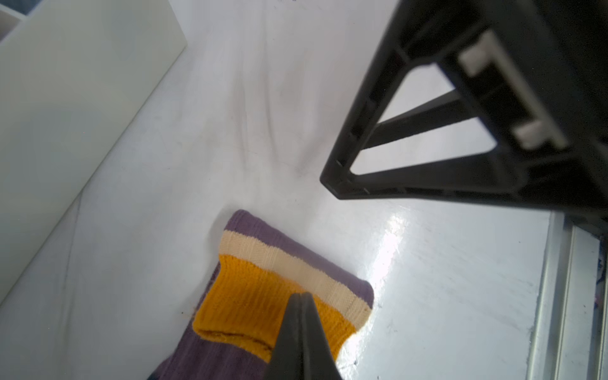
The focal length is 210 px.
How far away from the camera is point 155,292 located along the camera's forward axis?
0.424ft

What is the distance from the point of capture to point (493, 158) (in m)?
0.064

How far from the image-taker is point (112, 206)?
0.138 meters

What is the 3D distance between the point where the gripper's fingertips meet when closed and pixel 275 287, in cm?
2.3

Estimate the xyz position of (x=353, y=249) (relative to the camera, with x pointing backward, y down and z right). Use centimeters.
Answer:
(-14.6, 4.2, 3.6)

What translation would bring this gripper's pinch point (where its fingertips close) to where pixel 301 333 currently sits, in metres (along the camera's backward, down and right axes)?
(0.024, -0.005, 0.001)

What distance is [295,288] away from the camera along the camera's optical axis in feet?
0.377

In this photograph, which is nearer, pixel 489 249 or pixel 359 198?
pixel 359 198

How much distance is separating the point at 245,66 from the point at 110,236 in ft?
0.477

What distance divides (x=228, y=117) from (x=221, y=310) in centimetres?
12.0

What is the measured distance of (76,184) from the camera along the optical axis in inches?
5.21

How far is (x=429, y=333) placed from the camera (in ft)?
0.452

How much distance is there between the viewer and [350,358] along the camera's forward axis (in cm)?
13.1

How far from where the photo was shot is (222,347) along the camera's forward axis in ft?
0.381

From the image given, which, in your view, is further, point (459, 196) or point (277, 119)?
point (277, 119)

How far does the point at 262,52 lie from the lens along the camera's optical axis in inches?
6.91

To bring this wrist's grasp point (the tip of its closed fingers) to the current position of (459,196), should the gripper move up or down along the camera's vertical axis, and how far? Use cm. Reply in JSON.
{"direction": "up", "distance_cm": 4.7}

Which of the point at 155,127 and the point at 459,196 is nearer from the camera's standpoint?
the point at 459,196

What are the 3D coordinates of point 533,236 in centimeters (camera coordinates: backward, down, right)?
(-15.9, 3.6, 17.4)

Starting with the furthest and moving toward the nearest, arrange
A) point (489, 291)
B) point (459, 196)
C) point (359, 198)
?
point (489, 291) → point (359, 198) → point (459, 196)

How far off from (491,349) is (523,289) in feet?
0.152

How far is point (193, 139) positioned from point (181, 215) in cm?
5.1

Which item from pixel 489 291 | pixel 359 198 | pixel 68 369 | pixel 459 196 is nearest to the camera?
pixel 459 196

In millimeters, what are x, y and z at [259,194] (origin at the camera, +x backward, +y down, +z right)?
(-148, 6, -29)

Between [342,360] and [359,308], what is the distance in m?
0.044

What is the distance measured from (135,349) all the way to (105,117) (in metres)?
0.130

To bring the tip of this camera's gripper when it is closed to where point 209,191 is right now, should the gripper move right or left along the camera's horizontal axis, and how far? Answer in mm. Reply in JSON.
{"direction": "left", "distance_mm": 62}
